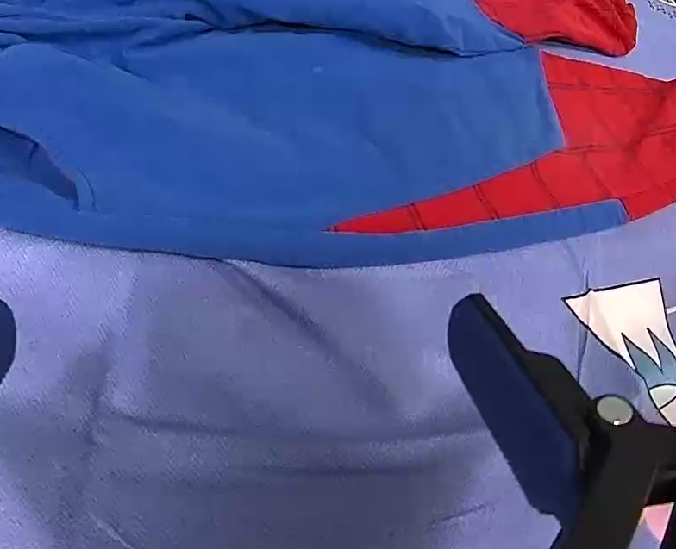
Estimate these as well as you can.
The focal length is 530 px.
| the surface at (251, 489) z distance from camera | 0.183 m |
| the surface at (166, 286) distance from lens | 0.221 m |
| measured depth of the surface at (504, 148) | 0.314 m |
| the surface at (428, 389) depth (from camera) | 0.228 m |
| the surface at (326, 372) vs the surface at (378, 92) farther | the surface at (378, 92) |
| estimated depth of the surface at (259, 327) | 0.223 m |
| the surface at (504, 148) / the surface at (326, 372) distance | 0.184 m |
